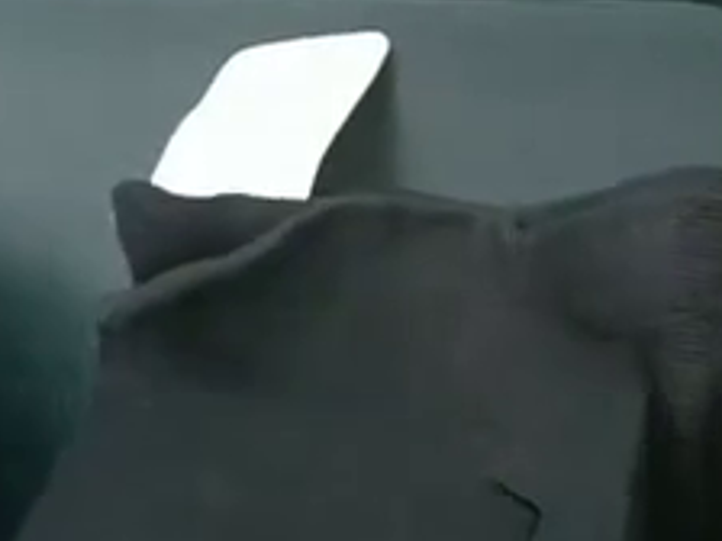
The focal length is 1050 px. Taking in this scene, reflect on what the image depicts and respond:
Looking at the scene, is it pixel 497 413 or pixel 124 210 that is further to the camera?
pixel 124 210

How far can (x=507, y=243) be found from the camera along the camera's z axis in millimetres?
125

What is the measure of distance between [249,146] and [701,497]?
0.117m

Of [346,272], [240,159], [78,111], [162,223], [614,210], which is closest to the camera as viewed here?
[614,210]

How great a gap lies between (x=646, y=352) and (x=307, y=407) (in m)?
0.044

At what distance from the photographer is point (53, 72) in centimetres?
22.9

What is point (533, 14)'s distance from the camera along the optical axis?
6.96 inches

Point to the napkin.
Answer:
(369, 394)

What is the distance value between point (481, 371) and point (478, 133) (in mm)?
64

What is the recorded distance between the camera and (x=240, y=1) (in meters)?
0.212

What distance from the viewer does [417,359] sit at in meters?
0.125

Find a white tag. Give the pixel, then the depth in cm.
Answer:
[275,107], 19.3 cm

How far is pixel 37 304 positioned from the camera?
0.203m

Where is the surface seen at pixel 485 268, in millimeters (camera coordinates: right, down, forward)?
(15, 0, 126)

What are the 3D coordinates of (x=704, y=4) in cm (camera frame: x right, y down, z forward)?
(5.5, -4.3, 16.0)

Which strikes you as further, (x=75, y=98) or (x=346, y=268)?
(x=75, y=98)

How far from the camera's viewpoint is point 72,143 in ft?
0.713

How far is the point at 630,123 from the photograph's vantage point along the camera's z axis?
0.525 feet
